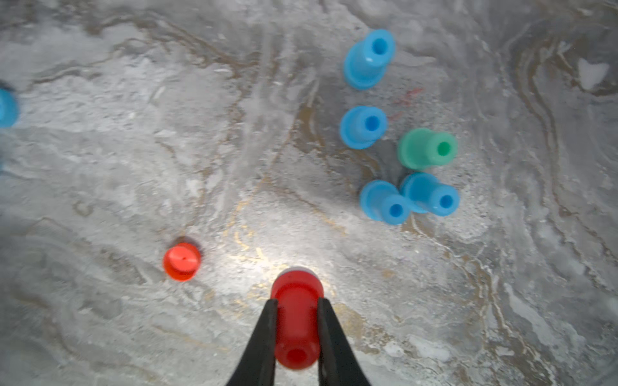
If someone denied that the red cap @ 182,261 is nearer the camera than the red stamp @ 296,321, would they be wrong or right? -> Right
Slicing the image top to bottom at a point between the red cap @ 182,261 and the green stamp @ 426,149, would the green stamp @ 426,149 be in the right or left half? -> Right
If the photo were cut vertically halfway between the green stamp @ 426,149 and the red stamp @ 296,321, would the green stamp @ 426,149 be on the left or right piece? -> Right
If the lens is focused on the red cap @ 182,261, should I tell the photographer to turn the focus nearer or farther to sharpen the red stamp @ 296,321? -> Nearer
Suppose a bug flipped the camera feed horizontally. Would the red stamp @ 296,321 then show up to the right or left of the red cap @ 182,261? -> Left
With y growing downward, would a filter keeping objects whose y is greater than the y of the red stamp @ 296,321 keep the green stamp @ 426,149? -> No
